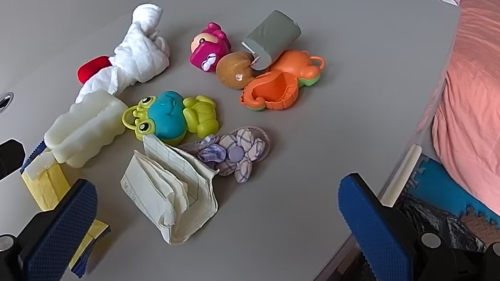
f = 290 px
Does the brown toy seen at (235, 73) measure less than 50 millimetres from side to side? (yes/no)
Yes.
I'd like the distance from the camera to the white cloth seen at (139, 58). I need it in millimetres. A rough figure will do. Don't use digits.
Three hundred two millimetres.
